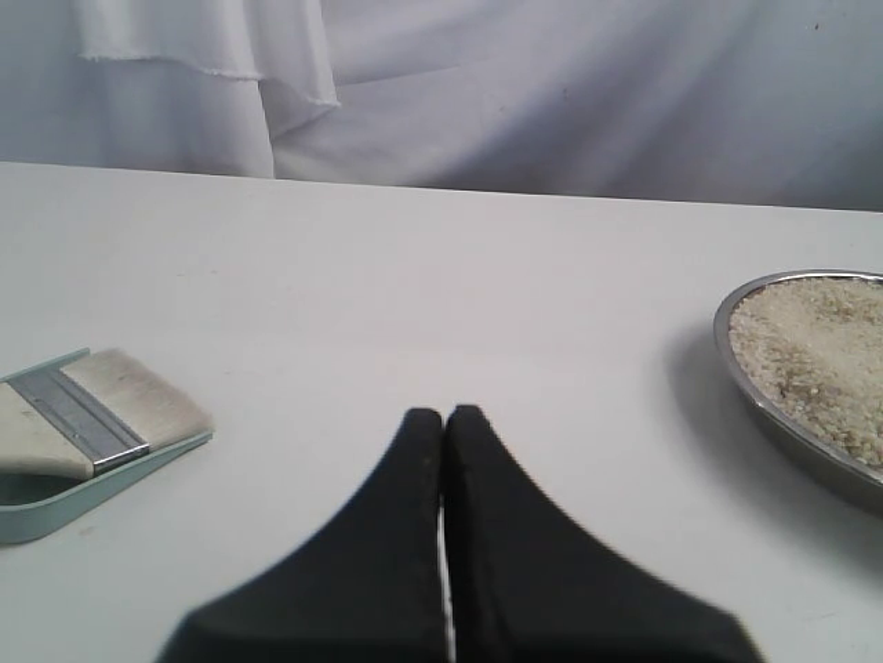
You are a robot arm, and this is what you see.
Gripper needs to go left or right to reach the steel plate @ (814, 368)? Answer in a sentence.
To grasp the steel plate @ (814, 368), the jaws have to slide right.
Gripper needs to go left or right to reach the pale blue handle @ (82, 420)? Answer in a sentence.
To grasp the pale blue handle @ (82, 420), the jaws have to slide left.
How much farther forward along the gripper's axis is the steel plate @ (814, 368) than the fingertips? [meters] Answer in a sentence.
Along where the gripper points, the separation between its tips and the steel plate @ (814, 368) is 0.252 meters.
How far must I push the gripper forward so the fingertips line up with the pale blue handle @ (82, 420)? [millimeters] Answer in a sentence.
The approach depth from the fingertips to the pale blue handle @ (82, 420) is about 211 millimeters.
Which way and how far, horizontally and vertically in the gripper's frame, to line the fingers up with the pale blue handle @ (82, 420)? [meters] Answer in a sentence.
Aligning the claw with the pale blue handle @ (82, 420) in the gripper's own frame takes 0.187 meters left and 0.111 meters down.
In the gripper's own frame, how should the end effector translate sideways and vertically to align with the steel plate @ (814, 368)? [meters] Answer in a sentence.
In gripper coordinates, pointing the fingers straight at the steel plate @ (814, 368) calls for a shift of 0.213 meters right and 0.101 meters down.
